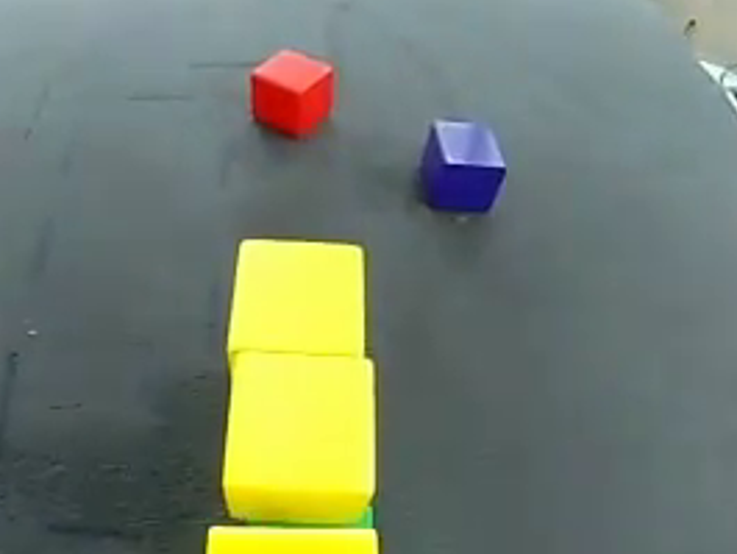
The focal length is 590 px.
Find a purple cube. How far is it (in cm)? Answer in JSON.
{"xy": [463, 157], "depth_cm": 24.2}
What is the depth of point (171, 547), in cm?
19.4
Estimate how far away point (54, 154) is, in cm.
28.3
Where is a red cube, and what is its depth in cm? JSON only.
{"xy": [290, 87], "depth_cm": 26.2}
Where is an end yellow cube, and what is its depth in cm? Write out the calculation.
Location: (301, 293)
Edges: (235, 299), (362, 299)
Size in the image = 362 - 235 = 127 px
Real size ~ 2.9 cm
Depth = focal length * real size / size in the image = 590 * 2.9 / 127 = 13.5 cm
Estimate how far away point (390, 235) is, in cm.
25.8
